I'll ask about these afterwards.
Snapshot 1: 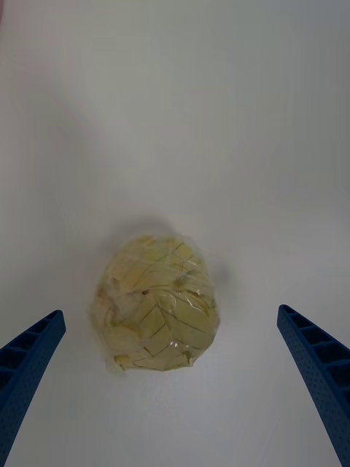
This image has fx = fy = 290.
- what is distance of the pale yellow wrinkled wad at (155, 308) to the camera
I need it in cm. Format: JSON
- {"estimate_cm": 11.6}
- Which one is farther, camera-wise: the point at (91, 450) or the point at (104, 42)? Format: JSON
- {"estimate": "point at (104, 42)"}
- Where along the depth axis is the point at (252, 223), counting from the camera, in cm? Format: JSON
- {"estimate_cm": 18.9}
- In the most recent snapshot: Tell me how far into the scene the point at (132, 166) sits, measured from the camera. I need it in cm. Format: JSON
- {"estimate_cm": 18.2}
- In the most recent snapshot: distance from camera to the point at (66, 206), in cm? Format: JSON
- {"estimate_cm": 17.3}
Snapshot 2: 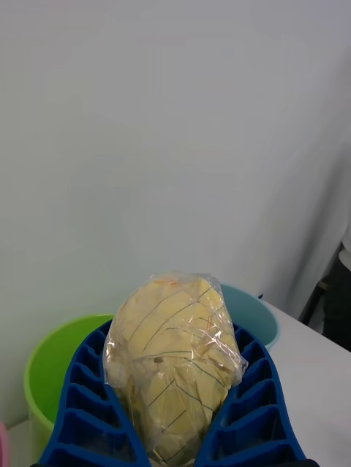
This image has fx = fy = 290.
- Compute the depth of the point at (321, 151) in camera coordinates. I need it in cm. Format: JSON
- {"estimate_cm": 82.0}
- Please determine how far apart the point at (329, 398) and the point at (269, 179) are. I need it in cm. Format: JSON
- {"estimate_cm": 49.1}
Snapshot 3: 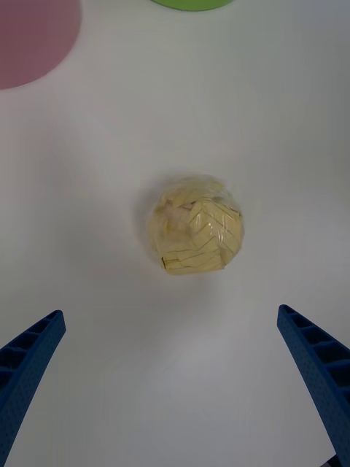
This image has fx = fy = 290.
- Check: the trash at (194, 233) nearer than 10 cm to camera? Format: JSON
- {"estimate": false}
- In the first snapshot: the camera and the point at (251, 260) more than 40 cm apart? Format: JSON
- {"estimate": false}
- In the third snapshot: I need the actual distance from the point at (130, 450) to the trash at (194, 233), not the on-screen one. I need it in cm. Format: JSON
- {"estimate_cm": 15.6}
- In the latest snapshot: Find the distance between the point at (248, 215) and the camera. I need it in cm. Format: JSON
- {"estimate_cm": 23.3}
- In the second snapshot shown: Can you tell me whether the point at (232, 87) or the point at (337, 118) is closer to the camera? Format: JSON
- {"estimate": "point at (232, 87)"}
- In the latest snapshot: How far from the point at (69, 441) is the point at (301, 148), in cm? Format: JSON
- {"estimate_cm": 28.7}
